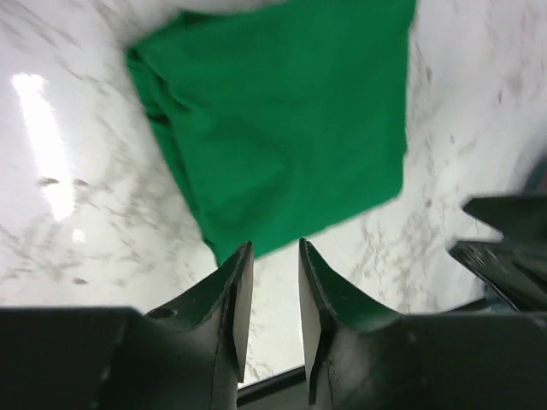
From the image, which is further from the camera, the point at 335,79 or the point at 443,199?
the point at 443,199

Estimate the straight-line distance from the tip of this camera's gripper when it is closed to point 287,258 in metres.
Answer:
0.23

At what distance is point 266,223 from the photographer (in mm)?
281

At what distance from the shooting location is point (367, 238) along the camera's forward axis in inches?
16.25

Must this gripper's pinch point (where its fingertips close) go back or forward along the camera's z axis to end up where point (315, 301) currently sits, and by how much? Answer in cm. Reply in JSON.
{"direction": "back", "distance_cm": 6.6}

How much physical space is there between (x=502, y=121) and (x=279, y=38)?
34.1 cm

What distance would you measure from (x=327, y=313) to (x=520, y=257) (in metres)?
0.18

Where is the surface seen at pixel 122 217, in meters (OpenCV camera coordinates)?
(-0.128, 0.009, 0.275)

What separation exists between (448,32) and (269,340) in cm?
39.6

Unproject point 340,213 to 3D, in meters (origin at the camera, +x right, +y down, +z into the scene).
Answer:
(0.061, 0.007, 0.326)

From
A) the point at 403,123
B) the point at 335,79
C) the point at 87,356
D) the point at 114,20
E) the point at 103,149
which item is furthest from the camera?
the point at 403,123

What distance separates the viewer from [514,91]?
0.41 meters

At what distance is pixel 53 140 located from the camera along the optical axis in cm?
23.0

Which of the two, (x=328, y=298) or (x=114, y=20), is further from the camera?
(x=114, y=20)

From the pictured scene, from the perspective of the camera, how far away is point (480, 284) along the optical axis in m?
0.59

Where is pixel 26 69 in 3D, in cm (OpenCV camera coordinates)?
(-15.8, -8.6, 20.8)

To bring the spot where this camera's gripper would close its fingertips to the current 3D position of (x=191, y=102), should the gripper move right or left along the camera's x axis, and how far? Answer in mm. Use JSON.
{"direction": "left", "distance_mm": 56}

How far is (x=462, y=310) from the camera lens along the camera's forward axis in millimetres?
606

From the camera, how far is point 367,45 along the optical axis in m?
0.27

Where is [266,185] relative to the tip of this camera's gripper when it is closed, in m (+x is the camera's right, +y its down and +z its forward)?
(-0.008, -0.035, 0.125)

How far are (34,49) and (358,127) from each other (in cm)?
24.4

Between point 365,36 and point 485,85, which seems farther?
point 485,85

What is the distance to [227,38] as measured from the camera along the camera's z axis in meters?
0.22

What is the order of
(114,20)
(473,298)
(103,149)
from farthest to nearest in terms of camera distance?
(473,298) → (103,149) → (114,20)

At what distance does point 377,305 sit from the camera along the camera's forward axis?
0.258 feet

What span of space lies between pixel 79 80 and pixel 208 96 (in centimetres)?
8.7

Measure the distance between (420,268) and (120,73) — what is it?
17.68 inches
